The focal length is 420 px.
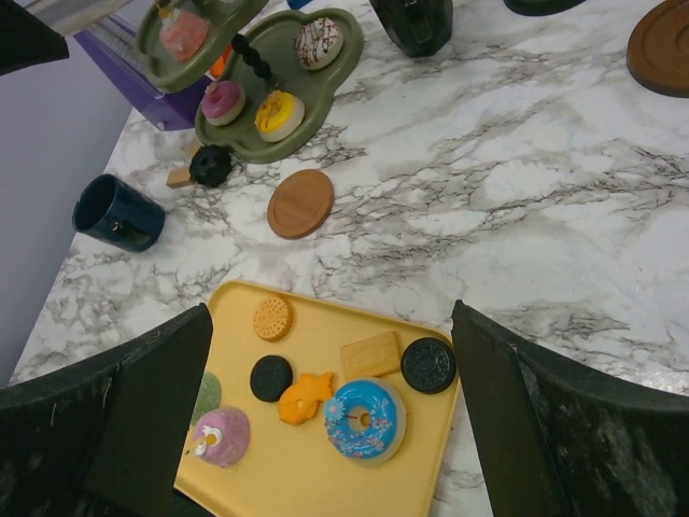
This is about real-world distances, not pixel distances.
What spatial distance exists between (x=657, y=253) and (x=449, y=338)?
0.168 metres

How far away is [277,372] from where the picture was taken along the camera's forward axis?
0.415 meters

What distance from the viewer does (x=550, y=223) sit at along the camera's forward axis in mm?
360

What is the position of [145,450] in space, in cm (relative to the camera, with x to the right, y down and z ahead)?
(-4.9, 4.6, 10.1)

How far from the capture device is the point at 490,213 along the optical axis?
1.275ft

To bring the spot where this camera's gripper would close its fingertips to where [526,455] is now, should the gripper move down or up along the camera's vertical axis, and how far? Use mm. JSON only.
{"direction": "down", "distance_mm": 21}

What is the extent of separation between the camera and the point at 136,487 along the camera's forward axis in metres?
0.096

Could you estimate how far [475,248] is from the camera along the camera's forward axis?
0.384 m

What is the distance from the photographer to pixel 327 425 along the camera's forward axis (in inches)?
13.73

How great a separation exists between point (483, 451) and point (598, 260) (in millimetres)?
274

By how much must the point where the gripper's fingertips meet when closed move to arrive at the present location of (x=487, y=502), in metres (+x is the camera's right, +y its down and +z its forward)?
(0.109, 0.158, 0.159)

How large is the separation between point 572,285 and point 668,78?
0.195m

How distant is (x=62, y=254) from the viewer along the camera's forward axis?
752 mm

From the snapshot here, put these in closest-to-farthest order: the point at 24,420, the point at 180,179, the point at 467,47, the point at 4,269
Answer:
the point at 24,420, the point at 467,47, the point at 180,179, the point at 4,269

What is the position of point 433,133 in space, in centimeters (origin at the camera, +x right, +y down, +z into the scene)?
(9.2, -13.8, 45.4)

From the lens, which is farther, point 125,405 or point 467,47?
point 467,47

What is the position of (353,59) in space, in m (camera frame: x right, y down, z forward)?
(0.008, -0.261, 0.546)

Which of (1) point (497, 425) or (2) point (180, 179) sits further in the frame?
(2) point (180, 179)

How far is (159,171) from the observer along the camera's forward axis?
67.8cm

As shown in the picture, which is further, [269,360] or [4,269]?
[4,269]

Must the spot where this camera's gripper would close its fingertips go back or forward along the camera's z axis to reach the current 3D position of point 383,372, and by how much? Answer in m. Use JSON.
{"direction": "forward", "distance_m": 0.220}

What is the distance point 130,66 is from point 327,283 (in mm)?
450

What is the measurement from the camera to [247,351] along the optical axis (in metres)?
0.458

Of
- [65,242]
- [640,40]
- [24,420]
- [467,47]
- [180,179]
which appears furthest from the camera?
[65,242]

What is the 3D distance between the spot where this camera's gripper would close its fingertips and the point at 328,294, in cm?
29.0

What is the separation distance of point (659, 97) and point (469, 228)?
19.2 centimetres

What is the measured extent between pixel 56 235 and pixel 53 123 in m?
0.195
